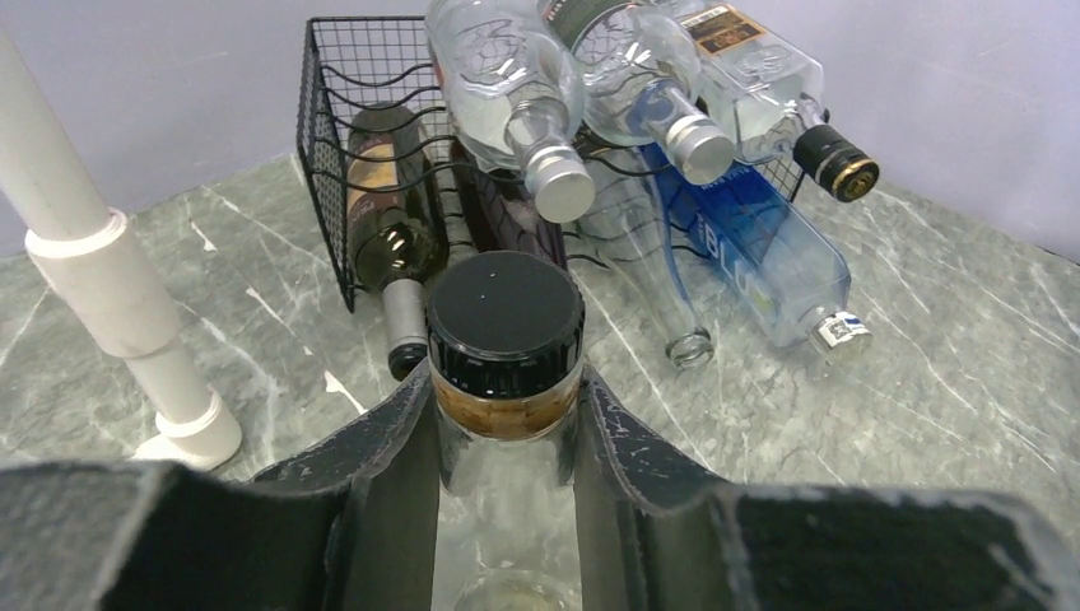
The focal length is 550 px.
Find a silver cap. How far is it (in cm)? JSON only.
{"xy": [699, 145], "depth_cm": 31.5}
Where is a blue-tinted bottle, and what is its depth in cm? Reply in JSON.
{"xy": [777, 261], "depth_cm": 40.6}
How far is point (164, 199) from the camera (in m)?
0.51
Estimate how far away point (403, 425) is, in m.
0.09
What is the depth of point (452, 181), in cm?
53.1
